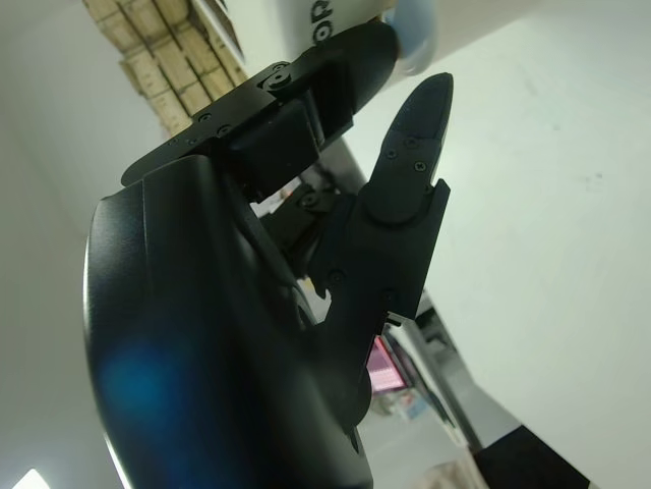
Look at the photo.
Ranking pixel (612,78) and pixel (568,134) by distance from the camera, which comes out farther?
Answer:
pixel (568,134)
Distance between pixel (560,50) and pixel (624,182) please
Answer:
3.2 in
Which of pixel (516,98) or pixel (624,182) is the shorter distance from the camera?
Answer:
pixel (624,182)
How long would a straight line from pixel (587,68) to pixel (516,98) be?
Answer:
2.0 in
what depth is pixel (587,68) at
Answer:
5.8 in
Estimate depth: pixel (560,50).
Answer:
6.0 in
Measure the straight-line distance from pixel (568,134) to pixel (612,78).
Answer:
1.7 in
